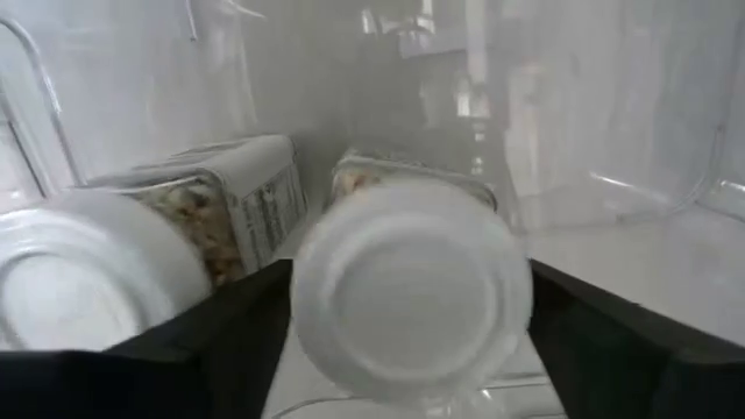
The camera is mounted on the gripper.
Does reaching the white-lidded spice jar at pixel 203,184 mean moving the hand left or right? left
